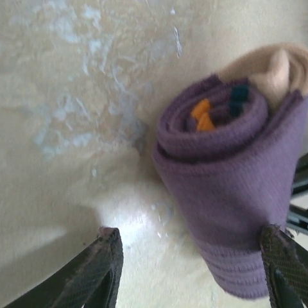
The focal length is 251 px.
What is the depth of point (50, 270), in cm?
8.9
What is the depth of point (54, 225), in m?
0.088
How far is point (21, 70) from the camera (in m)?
0.075
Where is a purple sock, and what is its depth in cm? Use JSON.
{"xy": [235, 179], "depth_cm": 8.5}
